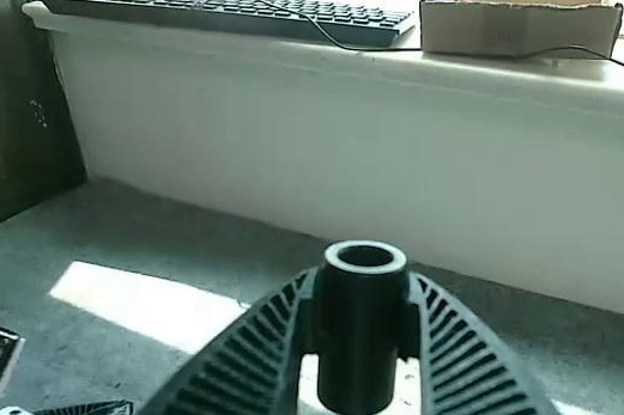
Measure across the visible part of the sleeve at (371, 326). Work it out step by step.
Real span ≈ 1.9 cm
Edge pixels: (314, 331), (406, 324)
Apparent span = √((406 − 314)² + (331 − 324)²) = 92 px
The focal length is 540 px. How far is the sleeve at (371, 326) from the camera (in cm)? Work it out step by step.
Distance from the camera = focal length × real span ÷ apparent span = 540 × 1.9 ÷ 92 = 11.2 cm
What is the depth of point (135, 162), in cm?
80.7
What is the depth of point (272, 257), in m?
0.642
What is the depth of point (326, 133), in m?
0.649
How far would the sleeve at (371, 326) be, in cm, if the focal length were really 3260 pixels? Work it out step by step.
Distance from the camera = focal length × real span ÷ apparent span = 3260 × 1.9 ÷ 92 = 67.3 cm
